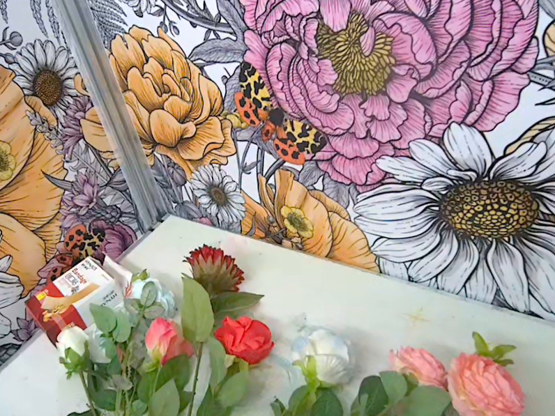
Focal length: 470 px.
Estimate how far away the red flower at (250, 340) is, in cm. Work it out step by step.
True size: about 7.0 cm
Edge pixels: (221, 326), (270, 350)
Apparent size = sqrt((270 - 221)^2 + (350 - 326)^2) = 55 px
Depth = focal length * true size / apparent size = 470 * 7.0 / 55 = 59.8 cm
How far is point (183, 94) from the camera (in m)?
0.754
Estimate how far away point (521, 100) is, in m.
0.465
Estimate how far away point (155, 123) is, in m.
0.842
